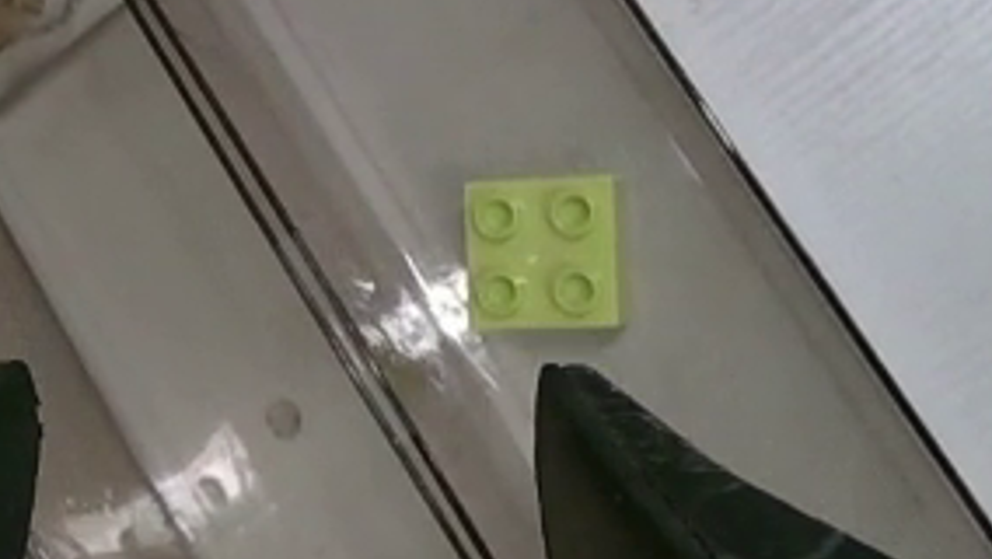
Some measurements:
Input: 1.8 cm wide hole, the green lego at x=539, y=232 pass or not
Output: no
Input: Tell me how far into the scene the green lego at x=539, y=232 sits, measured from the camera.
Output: 28.3 cm
